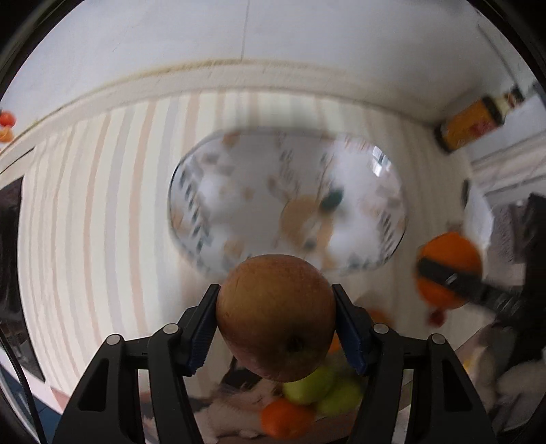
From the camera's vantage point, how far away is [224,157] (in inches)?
9.19

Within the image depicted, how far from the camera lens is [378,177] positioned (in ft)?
0.85

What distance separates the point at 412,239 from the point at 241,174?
26.6cm

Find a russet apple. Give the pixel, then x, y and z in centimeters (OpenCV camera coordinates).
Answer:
(275, 315), at (0.1, 3.2, 7.8)

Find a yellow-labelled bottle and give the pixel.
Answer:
[474,124]

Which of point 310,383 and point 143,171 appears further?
point 143,171

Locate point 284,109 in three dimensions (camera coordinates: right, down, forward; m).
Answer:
(0.014, -0.179, 0.269)

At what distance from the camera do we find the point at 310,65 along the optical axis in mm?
217

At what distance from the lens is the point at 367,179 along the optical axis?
0.859 feet

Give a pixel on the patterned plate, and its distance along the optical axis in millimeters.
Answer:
(191,191), 220 millimeters

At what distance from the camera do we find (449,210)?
0.30 metres

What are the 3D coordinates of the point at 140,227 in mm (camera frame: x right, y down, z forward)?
(-166, -6, 223)

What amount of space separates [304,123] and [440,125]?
32.4 centimetres

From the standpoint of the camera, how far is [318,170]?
25.4 centimetres

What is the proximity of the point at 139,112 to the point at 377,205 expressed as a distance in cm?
38.0

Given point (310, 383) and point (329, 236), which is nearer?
point (310, 383)

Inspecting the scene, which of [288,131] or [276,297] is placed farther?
[288,131]

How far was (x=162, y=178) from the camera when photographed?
0.23 meters

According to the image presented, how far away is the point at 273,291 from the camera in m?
0.08

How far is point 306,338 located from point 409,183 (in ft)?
1.04

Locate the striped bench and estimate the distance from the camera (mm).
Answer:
[102, 204], 216 mm
